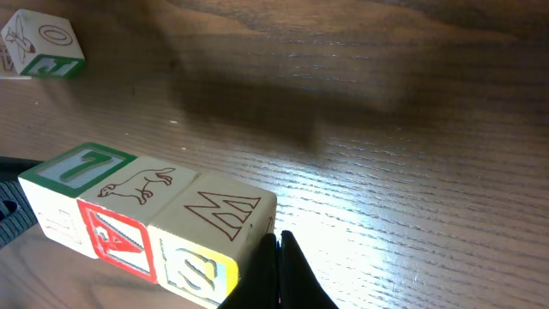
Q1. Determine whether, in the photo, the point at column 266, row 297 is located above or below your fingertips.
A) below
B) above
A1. A)

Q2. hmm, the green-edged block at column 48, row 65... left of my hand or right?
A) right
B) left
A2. B)

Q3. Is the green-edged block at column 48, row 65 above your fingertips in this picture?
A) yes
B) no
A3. A)

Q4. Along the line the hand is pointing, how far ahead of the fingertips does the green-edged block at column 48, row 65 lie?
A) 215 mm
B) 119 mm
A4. B)

